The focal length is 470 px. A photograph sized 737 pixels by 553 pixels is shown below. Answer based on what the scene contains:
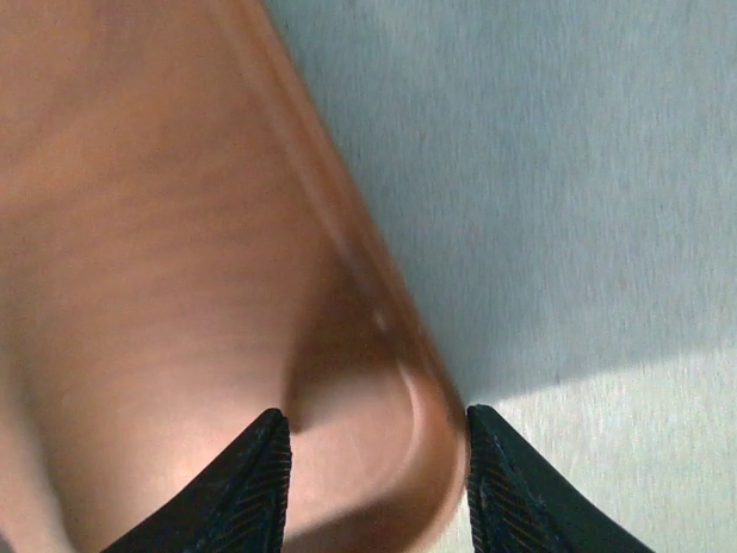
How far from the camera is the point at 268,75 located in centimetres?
8.1

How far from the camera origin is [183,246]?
0.090 m

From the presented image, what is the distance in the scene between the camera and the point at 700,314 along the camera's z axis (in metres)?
0.095

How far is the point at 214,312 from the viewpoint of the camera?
9.3 cm

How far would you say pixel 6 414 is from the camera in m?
0.100

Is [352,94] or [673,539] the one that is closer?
[352,94]

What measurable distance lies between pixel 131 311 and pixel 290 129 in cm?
4.8

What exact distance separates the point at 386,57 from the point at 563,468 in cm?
9.4

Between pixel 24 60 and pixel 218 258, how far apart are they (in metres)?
0.048

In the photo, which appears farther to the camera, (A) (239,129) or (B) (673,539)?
(B) (673,539)

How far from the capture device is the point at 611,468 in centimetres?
10.4

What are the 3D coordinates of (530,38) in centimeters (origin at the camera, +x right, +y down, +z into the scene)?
(2.9, -4.2, 8.2)

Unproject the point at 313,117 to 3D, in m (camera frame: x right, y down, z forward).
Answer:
(-0.010, -0.028, 0.083)

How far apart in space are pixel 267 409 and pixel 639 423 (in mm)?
80

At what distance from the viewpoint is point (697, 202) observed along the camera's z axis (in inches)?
3.50

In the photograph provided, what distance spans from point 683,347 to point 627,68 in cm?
5.7

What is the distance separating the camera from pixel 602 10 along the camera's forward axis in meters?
0.081

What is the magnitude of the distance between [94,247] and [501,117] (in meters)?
0.081

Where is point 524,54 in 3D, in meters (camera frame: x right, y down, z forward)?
(0.028, -0.040, 0.083)

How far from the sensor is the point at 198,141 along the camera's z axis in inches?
3.33
